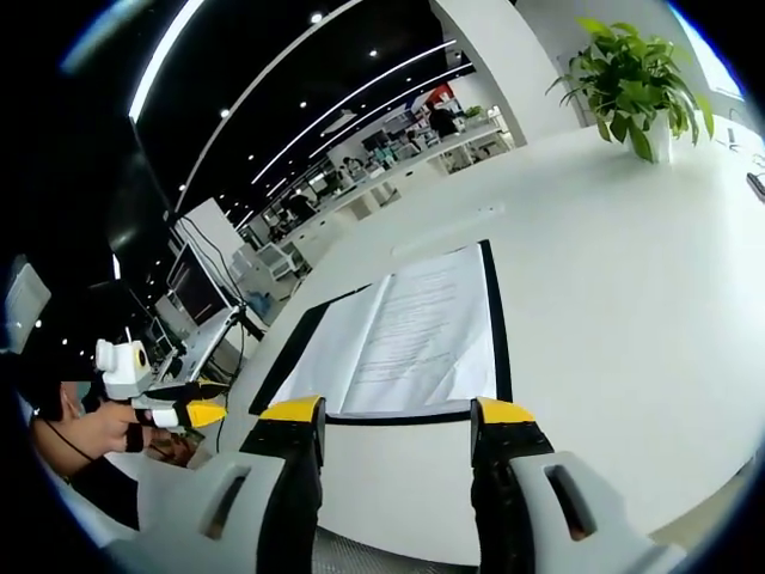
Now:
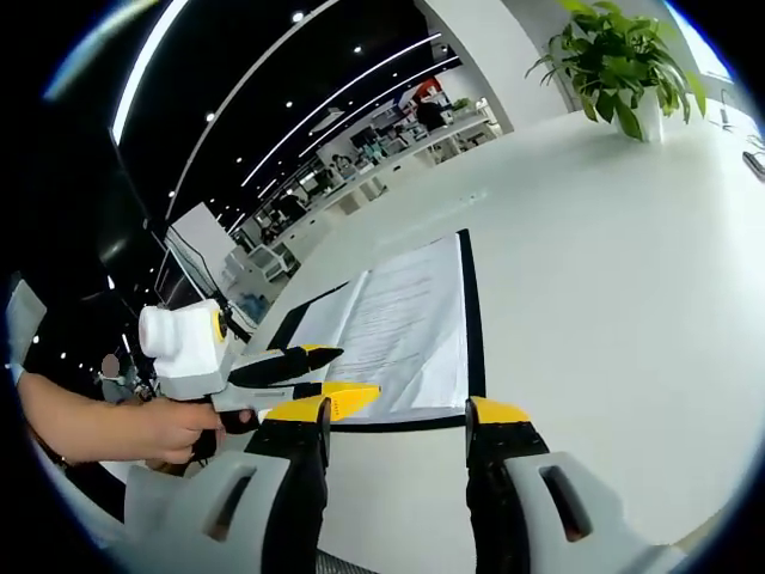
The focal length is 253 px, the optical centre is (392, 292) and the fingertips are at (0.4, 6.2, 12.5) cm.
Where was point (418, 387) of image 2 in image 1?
[452, 382]
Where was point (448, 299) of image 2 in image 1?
[475, 304]
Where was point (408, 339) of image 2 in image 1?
[437, 339]
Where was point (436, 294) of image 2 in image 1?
[463, 300]
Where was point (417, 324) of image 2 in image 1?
[446, 326]
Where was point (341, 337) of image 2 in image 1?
[368, 337]
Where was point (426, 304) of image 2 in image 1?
[453, 308]
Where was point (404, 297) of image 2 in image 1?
[430, 301]
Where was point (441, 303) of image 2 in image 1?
[468, 307]
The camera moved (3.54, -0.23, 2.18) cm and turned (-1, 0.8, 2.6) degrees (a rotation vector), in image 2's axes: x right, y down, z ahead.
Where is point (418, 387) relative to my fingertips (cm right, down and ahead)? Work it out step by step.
Match in image 1: (452, 382)
Lens distortion: too large to triangulate
Depth ≈ 20.8 cm
Right of the camera ≈ 2.2 cm
Down from the camera ≈ 8.2 cm
From the fingertips = (right, down, depth) - fingertips = (2.2, 8.2, 20.8) - (0.4, 6.2, 12.5) = (1.8, 2.0, 8.3) cm
Is that point where the fingertips would close? no
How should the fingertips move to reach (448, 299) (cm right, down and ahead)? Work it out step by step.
Match in image 1: (475, 304)
Lens distortion: too large to triangulate
Depth ≈ 28.8 cm
Right of the camera = (x - centre x) × depth / focal length = (448 - 392) × 28.8 / 253 = 6.4 cm
Down from the camera = (y - centre y) × depth / focal length = (299 - 292) × 28.8 / 253 = 0.8 cm
From the fingertips = (right, down, depth) - fingertips = (6.4, 0.8, 28.8) - (0.4, 6.2, 12.5) = (6.0, -5.4, 16.3) cm
Is that point where the fingertips would close? no
